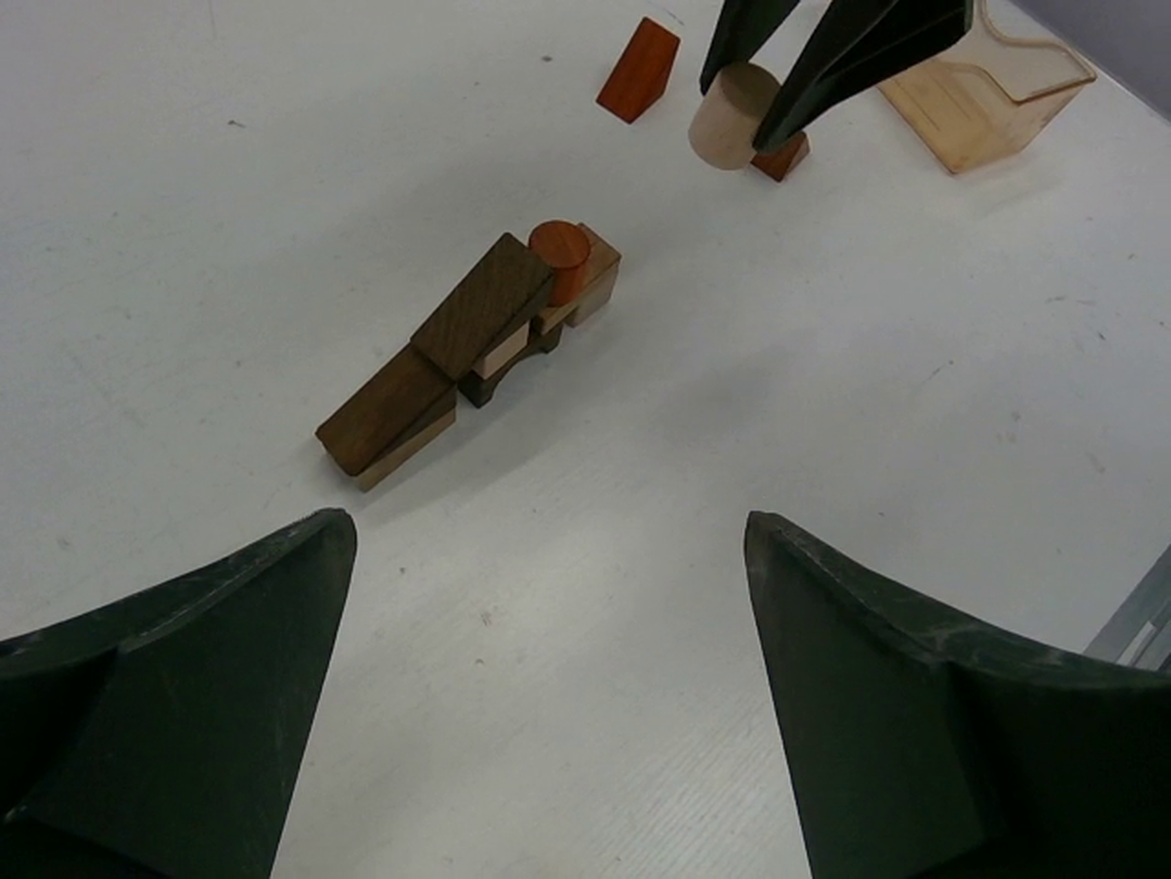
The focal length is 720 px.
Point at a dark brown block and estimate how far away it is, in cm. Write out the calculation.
Position in the image: (505, 288)
Endpoints: (437, 365), (535, 256)
Apparent span = √((535 - 437)² + (365 - 256)²) = 147 px
True span ≈ 6.4 cm
Depth = focal length × true span / apparent span = 720 × 6.4 / 147 = 31.3 cm
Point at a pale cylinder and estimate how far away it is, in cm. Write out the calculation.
Position in the image: (741, 92)
Endpoints: (700, 103), (759, 125)
Apparent span = √((759 - 700)² + (125 - 103)²) = 63 px
True span ≈ 2.5 cm
Depth = focal length × true span / apparent span = 720 × 2.5 / 63 = 28.6 cm
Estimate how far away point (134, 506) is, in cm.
33.0
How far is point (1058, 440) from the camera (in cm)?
42.1
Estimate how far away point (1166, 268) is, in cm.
49.3
